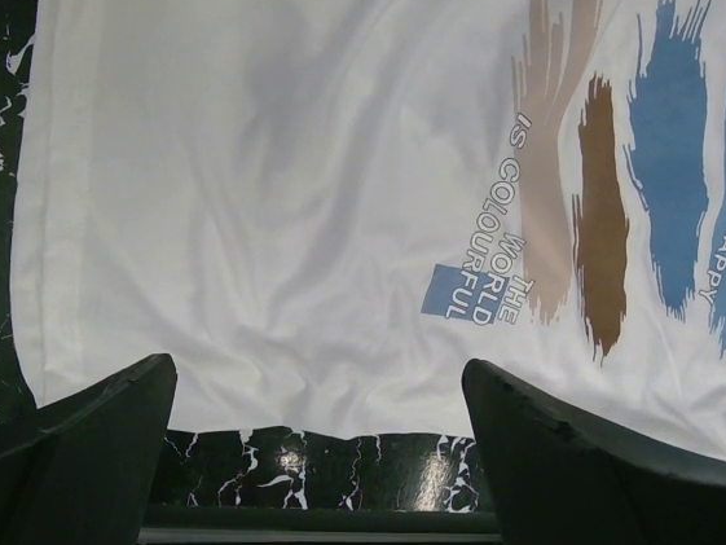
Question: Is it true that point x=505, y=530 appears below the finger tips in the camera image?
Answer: Yes.

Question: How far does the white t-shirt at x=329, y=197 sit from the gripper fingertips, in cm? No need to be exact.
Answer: 14 centimetres in a straight line.

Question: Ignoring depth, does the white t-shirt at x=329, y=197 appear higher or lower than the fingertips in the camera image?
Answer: In the camera image, the white t-shirt at x=329, y=197 appears higher than the fingertips.

